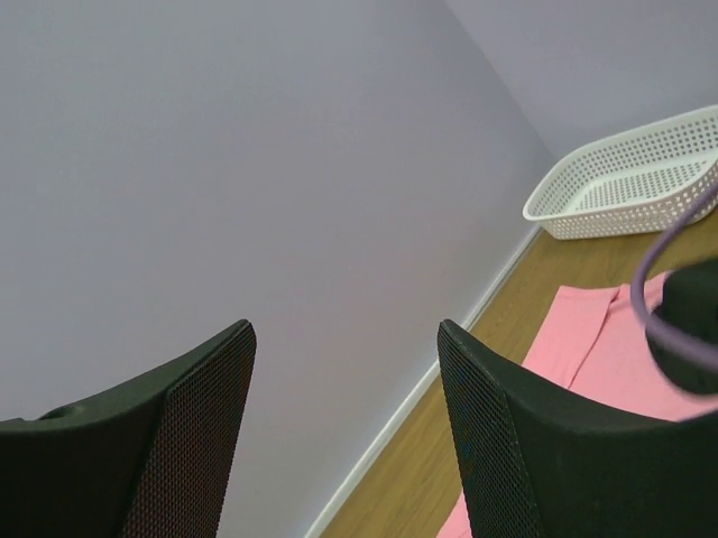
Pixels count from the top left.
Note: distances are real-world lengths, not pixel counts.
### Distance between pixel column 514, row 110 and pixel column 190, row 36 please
70.1 centimetres

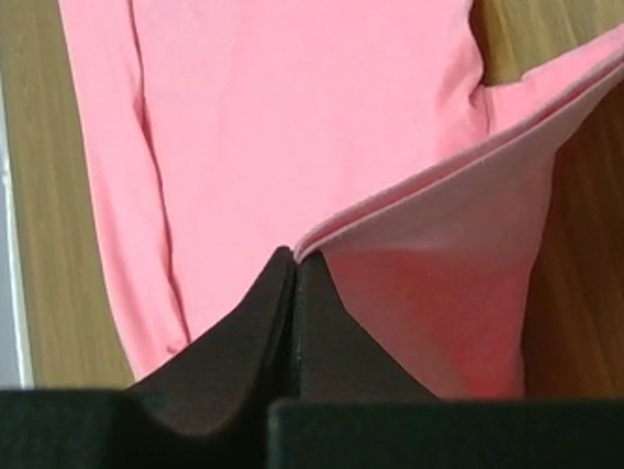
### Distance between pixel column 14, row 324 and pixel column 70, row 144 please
23.1 centimetres

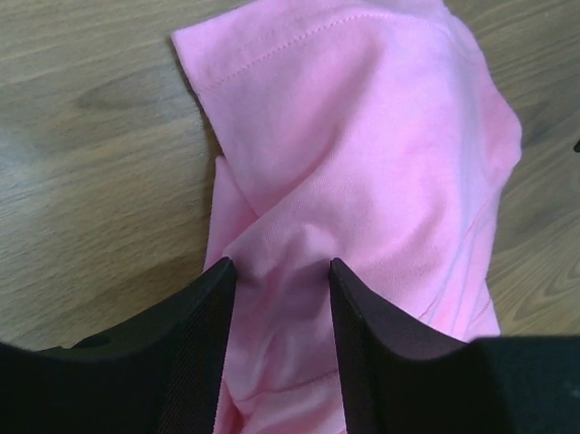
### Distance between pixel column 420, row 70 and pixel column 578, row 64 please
19.3 centimetres

